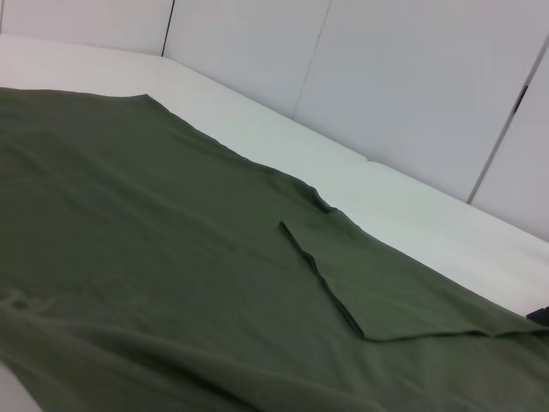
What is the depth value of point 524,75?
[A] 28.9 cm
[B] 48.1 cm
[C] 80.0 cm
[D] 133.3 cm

C

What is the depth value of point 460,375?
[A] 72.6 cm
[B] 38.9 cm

B

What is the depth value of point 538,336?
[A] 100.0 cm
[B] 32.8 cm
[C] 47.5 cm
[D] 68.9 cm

C

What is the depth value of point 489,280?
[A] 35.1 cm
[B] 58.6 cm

B

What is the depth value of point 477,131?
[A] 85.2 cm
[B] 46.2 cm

A

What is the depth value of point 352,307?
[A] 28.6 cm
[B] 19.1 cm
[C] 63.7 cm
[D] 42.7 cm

D

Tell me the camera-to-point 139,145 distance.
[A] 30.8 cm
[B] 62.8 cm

B

